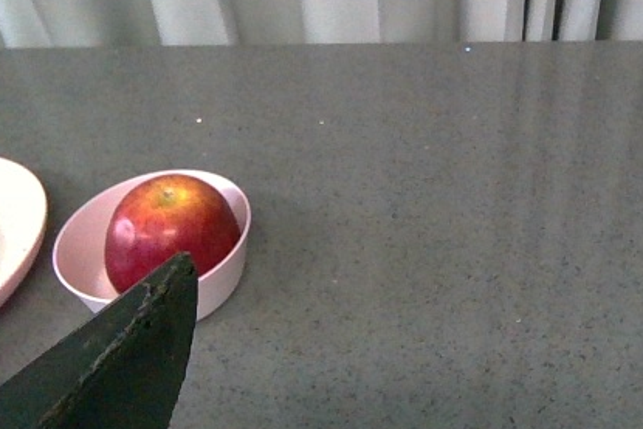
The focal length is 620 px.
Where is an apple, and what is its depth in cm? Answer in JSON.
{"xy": [172, 214], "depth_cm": 36.2}
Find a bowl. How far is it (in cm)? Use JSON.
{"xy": [79, 248], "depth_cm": 39.7}
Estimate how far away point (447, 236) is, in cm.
45.1
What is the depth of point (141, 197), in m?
0.37
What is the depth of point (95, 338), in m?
0.08
